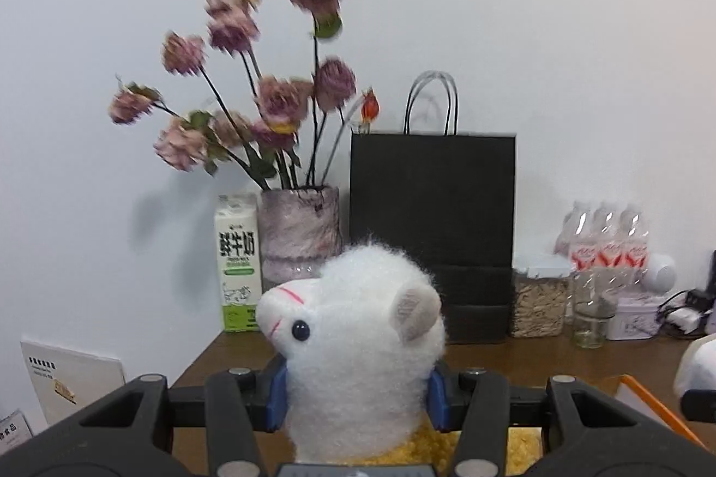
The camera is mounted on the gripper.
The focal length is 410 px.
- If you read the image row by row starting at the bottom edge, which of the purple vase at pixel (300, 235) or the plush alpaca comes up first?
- the plush alpaca
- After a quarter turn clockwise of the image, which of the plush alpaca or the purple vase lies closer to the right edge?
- the purple vase
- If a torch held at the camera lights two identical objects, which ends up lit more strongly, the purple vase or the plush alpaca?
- the plush alpaca
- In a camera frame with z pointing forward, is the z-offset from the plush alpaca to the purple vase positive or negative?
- positive
